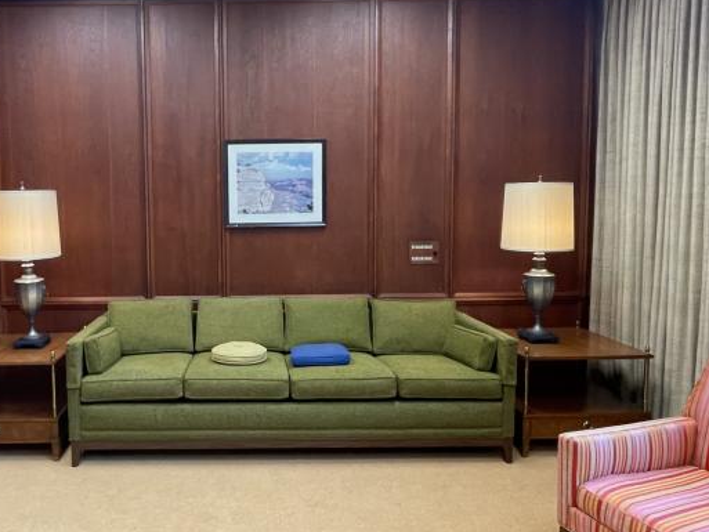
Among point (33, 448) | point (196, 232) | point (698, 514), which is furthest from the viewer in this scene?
point (196, 232)

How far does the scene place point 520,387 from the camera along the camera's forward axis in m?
3.90

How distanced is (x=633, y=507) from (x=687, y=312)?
169cm

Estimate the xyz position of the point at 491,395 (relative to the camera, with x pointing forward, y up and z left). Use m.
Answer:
(3.56, -0.71, -0.71)

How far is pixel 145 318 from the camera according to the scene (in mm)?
3799

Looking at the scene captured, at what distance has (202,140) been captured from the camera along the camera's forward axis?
13.2 feet

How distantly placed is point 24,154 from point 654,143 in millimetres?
3967

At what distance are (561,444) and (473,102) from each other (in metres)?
2.55

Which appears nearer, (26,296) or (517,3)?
(26,296)

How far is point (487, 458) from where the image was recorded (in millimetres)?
3624

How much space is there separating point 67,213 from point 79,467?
1730 millimetres

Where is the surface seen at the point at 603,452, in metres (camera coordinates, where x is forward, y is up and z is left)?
(2.52, -0.70, -0.90)

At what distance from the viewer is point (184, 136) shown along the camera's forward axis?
401 centimetres

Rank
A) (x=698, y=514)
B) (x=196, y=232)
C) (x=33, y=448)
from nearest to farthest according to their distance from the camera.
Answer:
(x=698, y=514)
(x=33, y=448)
(x=196, y=232)

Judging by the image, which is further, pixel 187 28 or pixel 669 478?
pixel 187 28

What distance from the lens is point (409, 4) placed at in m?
4.18

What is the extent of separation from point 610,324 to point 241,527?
111 inches

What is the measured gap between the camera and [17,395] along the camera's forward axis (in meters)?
3.48

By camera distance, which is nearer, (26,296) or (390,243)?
(26,296)

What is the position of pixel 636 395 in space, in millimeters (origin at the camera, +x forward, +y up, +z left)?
(4033, -766, -1628)

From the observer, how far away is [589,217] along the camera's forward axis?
454 centimetres

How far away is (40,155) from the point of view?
3.85 metres

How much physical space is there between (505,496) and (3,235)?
3.07 metres
